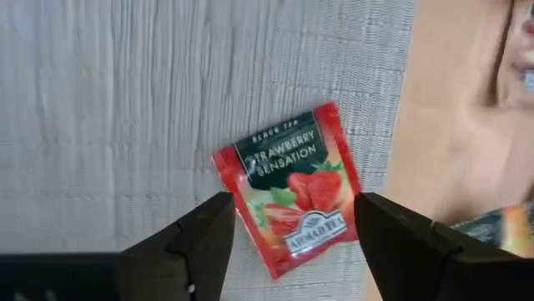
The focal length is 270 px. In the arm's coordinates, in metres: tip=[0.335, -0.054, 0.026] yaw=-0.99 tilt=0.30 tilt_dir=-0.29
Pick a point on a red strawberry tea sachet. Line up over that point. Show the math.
Red strawberry tea sachet: pixel (286, 168)
Going straight down, the gripper lands at: (279, 180)
Gap right in the picture ~ 0.004 m
Gap up in the picture ~ 0.006 m
Picture right, in the arm's axes = (cos(yaw), sin(yaw)) = (cos(-0.99), sin(-0.99)) = (0.549, -0.836)
Picture up, in the arm's axes = (-sin(yaw), cos(yaw)) = (0.836, 0.549)
Move = gap right * picture right + gap up * picture up = 0.004 * (0.549, -0.836) + 0.006 * (0.836, 0.549) = (0.007, 0.000) m
Target = tip + move = (0.335, -0.054) + (0.007, 0.000) = (0.342, -0.054) m
Length of the move = sqrt(0.007**2 + 0.000**2) = 0.007 m
Lined up before the move (within 0.02 m)? 0.007 < 0.02, so yes
